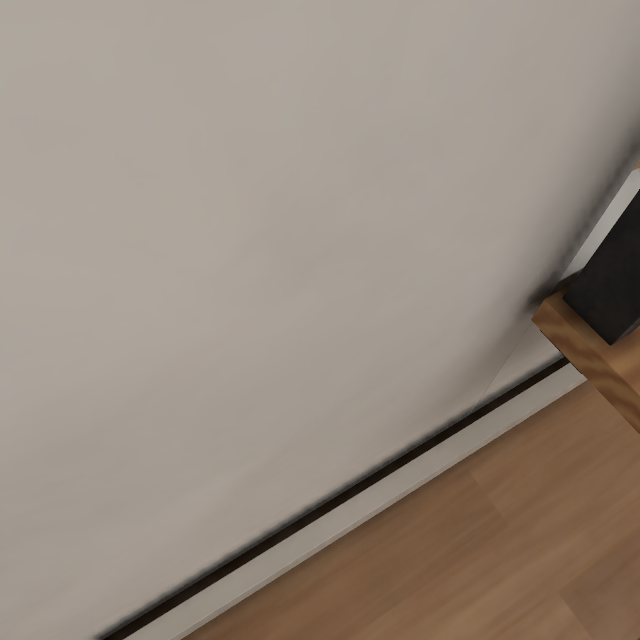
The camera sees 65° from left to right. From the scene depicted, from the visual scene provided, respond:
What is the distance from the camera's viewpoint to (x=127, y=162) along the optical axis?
0.211 m

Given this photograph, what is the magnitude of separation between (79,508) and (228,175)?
0.348 m

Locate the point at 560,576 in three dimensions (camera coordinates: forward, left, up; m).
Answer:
(0.941, -0.450, -0.480)

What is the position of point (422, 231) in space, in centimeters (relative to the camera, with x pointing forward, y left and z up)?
(38.5, -7.8, 6.8)

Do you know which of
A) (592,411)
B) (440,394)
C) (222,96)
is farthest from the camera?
(592,411)

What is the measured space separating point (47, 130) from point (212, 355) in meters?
0.203

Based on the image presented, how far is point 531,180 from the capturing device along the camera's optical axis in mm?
415

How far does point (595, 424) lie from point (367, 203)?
3.297 feet

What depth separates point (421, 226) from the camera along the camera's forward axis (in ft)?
1.241

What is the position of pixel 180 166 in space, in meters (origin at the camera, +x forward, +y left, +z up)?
(0.226, 0.063, 0.069)

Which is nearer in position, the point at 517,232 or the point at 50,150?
the point at 50,150

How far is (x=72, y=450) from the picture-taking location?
0.362m

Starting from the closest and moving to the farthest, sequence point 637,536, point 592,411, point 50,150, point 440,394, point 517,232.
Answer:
point 50,150
point 517,232
point 440,394
point 637,536
point 592,411

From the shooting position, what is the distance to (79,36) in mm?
167

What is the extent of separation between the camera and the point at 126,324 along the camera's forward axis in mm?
289

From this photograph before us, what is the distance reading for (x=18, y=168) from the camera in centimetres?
19.0

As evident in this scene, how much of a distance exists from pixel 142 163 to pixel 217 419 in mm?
281

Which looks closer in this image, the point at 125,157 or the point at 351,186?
the point at 125,157

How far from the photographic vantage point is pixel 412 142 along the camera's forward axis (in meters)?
0.298

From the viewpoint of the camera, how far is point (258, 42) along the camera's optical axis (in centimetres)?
20.1

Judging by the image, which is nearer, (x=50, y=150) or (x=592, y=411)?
(x=50, y=150)

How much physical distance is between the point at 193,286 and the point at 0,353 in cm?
10.3

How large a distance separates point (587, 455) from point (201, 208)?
1074mm
